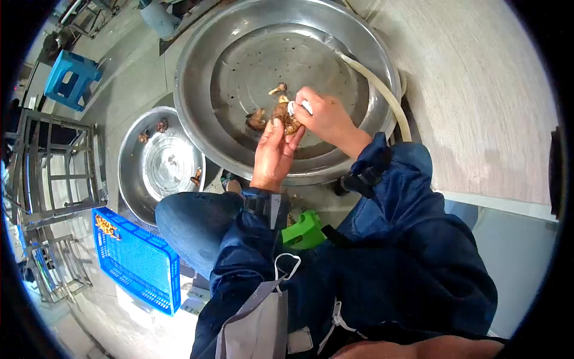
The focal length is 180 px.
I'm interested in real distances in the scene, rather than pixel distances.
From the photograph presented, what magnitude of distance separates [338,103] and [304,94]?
64 mm

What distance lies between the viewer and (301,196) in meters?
0.826

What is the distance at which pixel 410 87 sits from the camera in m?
0.668

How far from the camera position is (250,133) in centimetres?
63.4

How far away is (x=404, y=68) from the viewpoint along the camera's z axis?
0.637m

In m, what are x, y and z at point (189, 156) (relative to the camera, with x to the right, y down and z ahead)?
(-0.440, -0.079, 0.793)

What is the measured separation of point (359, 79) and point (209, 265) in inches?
30.68

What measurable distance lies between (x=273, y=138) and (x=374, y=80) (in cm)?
45.3

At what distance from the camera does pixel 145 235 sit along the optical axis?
2.019ft

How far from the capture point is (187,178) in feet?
2.576

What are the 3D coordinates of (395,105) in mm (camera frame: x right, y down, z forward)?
(355, -213, 467)

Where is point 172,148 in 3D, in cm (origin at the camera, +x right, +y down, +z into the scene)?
(-54.2, -12.1, 78.8)

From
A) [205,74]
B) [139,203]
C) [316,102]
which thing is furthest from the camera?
[139,203]

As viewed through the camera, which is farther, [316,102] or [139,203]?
[139,203]

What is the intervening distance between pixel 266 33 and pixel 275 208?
0.707 meters

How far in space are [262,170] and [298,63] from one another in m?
0.506

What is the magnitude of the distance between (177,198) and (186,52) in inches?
18.92

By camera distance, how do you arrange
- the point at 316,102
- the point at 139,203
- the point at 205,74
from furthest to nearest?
the point at 139,203, the point at 205,74, the point at 316,102

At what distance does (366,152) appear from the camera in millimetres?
289

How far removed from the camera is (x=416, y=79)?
2.012ft

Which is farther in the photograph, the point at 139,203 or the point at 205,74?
the point at 139,203

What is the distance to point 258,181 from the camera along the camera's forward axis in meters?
0.360
